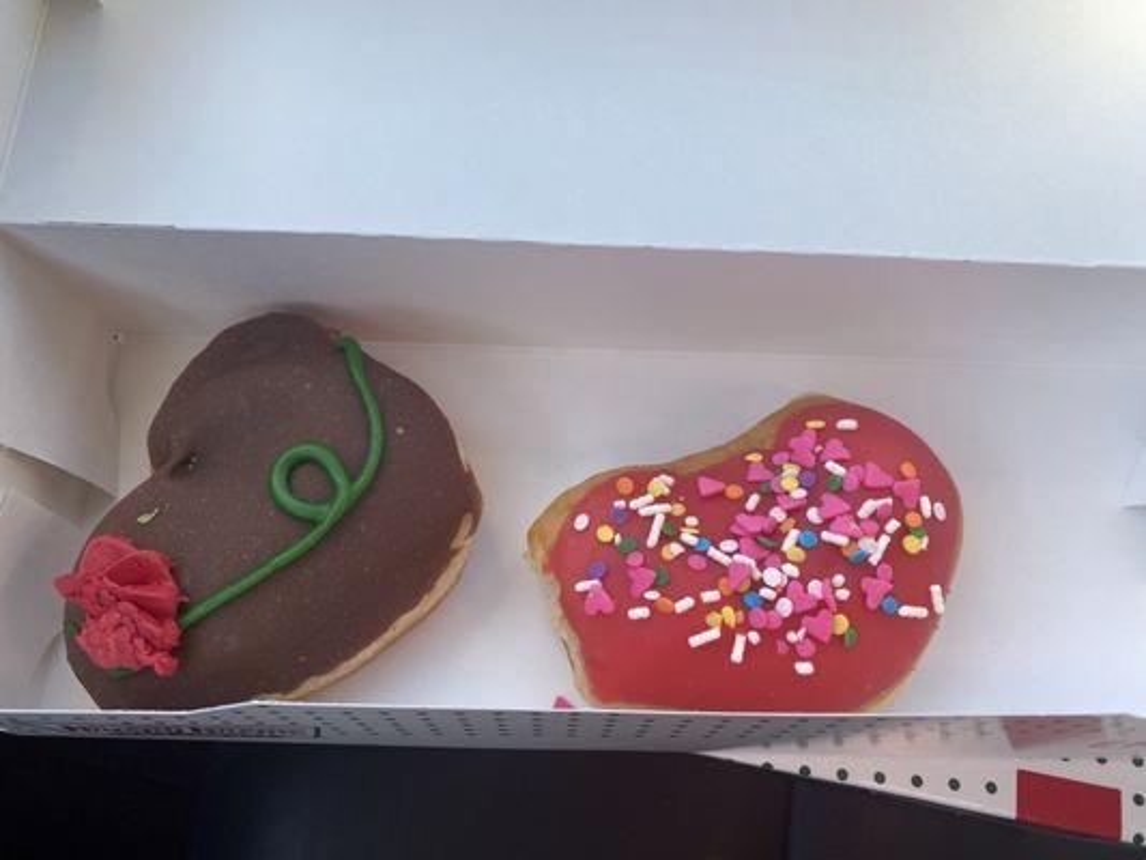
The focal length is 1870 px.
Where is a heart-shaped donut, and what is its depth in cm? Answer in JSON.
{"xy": [757, 568], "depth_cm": 43.3}
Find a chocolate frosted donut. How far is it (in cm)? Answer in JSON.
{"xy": [271, 525], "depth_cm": 42.4}
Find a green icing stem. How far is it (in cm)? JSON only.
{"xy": [308, 508], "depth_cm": 42.4}
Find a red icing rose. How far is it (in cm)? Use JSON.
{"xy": [125, 605], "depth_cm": 41.1}
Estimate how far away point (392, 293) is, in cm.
43.9
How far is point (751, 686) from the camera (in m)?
0.431
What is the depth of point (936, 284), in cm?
42.5
